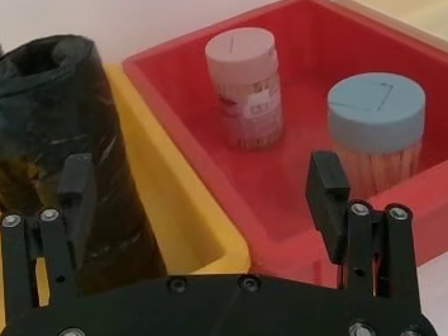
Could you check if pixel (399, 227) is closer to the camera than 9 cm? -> no
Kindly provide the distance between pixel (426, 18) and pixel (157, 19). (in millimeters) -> 285
